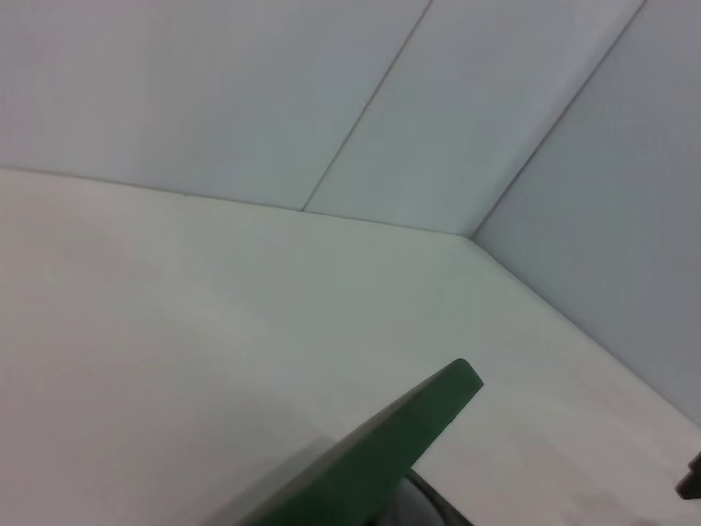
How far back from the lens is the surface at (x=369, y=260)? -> 60.5cm
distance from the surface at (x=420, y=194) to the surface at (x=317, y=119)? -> 23.5cm
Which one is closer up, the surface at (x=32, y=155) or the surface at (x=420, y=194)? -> the surface at (x=32, y=155)
